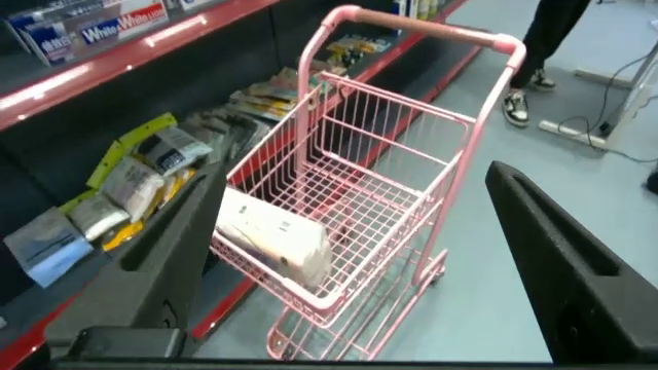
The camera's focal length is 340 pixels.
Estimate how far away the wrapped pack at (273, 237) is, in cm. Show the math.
True size: about 7.7 cm
Endpoints: (266, 256), (285, 210)
Size in pixels = sqrt((285 - 266)^2 + (256 - 210)^2) = 50 px
Depth = focal length * true size / size in pixels = 340 * 7.7 / 50 = 52.4 cm
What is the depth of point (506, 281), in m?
1.168
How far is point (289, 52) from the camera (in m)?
1.275
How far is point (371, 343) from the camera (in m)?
1.080
